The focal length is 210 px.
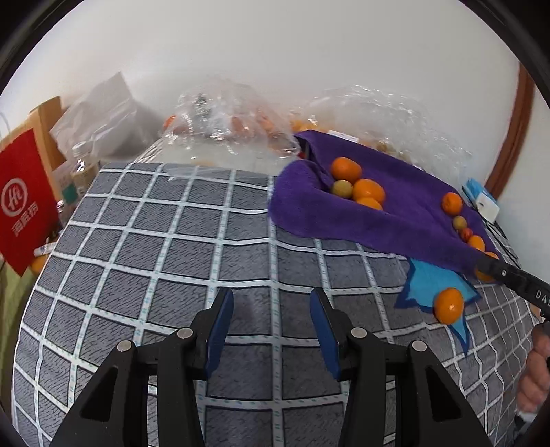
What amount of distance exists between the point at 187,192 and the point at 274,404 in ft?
0.63

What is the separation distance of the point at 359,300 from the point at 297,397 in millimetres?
85

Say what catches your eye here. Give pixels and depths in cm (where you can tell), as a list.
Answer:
- mat (430,285): 16.5 cm
- red paper bag (24,203)
- checked cloth (172,241): 15.5 cm

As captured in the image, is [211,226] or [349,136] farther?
[349,136]

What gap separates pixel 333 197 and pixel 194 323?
139mm

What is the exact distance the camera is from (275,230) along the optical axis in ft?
0.59

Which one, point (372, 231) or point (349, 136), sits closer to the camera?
point (372, 231)

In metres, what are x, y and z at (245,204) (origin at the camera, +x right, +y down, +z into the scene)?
(-0.025, -0.033, 0.199)

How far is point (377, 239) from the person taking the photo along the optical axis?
177 mm

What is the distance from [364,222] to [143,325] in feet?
0.61

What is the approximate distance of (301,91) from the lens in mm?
366

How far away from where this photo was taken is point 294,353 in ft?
0.36

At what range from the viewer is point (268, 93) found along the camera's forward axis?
0.37 metres

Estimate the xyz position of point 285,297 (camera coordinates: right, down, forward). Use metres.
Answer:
(0.009, 0.039, 0.138)

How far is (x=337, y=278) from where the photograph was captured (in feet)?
0.52

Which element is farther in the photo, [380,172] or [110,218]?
[380,172]

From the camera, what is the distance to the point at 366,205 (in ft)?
0.55

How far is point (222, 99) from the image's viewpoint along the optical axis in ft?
0.85
